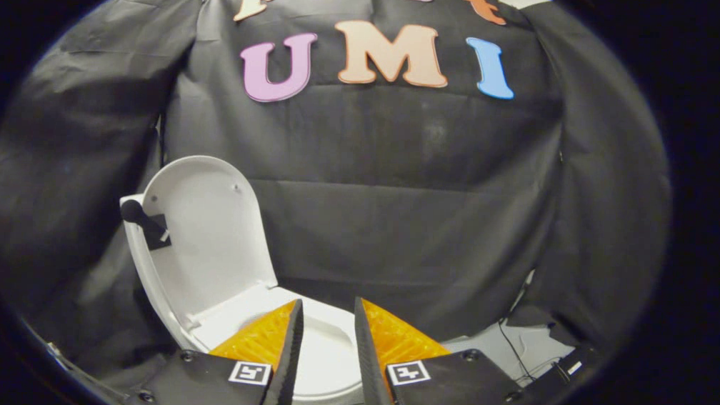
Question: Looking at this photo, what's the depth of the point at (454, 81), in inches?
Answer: The camera is 23.4 inches from the point at (454, 81).

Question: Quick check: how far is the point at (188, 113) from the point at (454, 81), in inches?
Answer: Looks like 38.5 inches.

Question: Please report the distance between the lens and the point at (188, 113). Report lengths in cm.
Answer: 68.3 centimetres, roughly.

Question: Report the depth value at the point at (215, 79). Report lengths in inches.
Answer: 26.8 inches, roughly.

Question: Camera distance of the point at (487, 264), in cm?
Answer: About 70.9 centimetres from the camera.

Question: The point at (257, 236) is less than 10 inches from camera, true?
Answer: No

